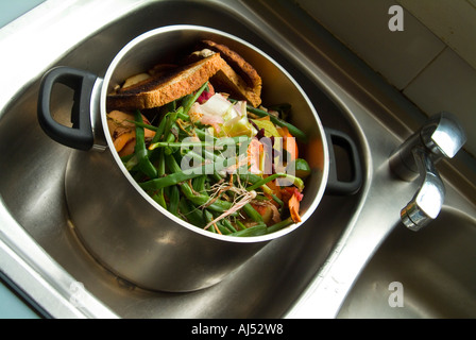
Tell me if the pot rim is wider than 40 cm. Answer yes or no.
No.

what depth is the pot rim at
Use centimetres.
Around 63.4 cm.

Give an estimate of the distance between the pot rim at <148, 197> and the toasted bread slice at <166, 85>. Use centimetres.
Around 13.2 cm.

